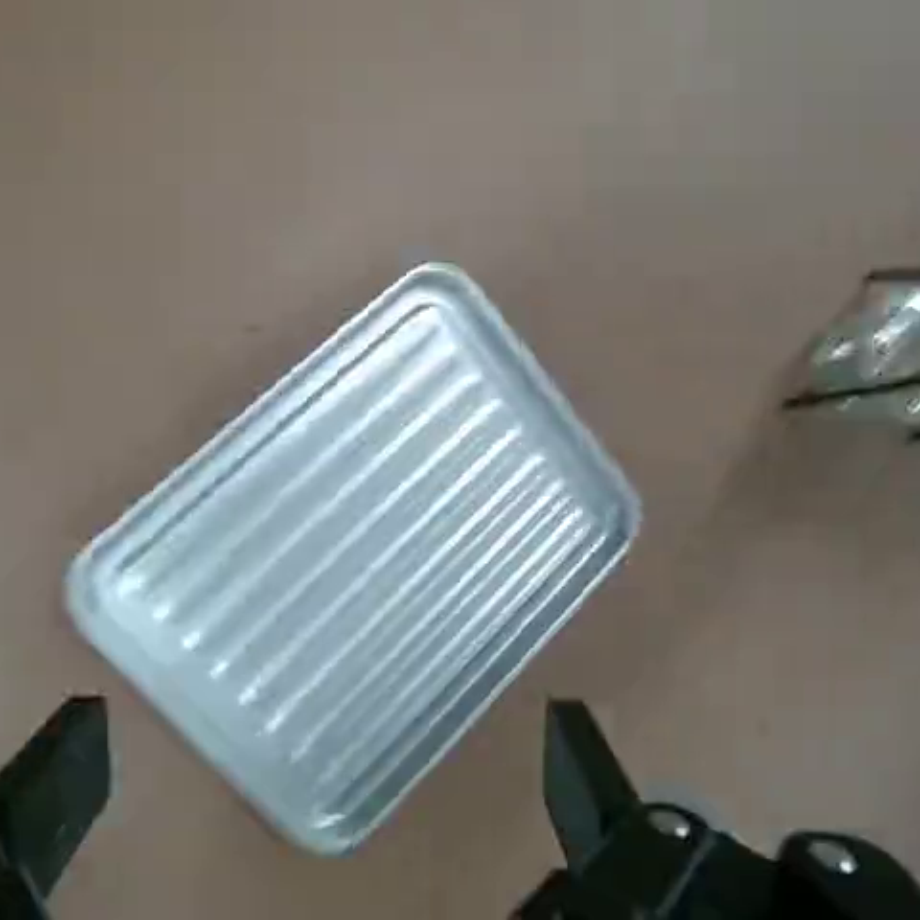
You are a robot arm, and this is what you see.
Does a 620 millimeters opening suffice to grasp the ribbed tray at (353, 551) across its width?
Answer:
yes
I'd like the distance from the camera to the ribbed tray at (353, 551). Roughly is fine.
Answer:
approx. 0.38 meters
